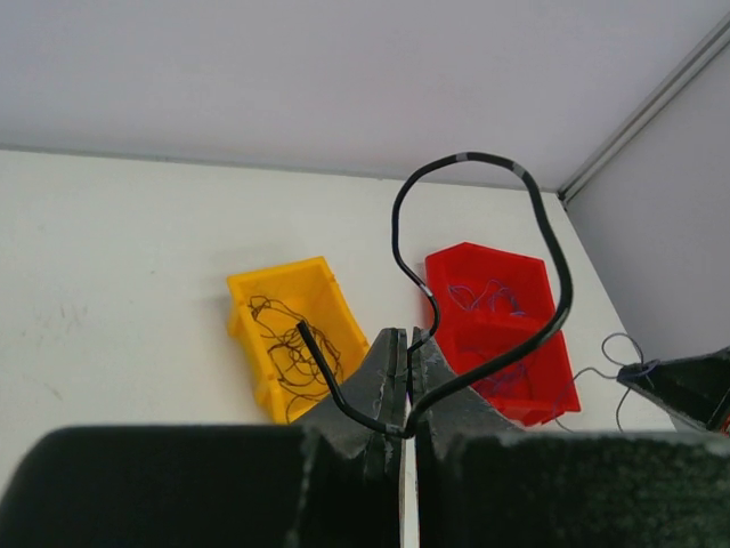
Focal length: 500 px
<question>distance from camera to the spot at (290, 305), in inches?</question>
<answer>25.2 inches</answer>
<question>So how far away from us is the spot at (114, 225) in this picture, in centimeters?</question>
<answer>63.0 centimeters</answer>
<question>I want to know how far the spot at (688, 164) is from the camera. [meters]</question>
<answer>0.809 meters</answer>
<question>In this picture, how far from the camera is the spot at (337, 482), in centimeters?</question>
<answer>4.3 centimeters</answer>
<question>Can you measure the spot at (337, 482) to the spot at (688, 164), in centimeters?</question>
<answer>97.6 centimeters</answer>
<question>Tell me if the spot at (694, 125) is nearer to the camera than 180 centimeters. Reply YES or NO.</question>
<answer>YES</answer>
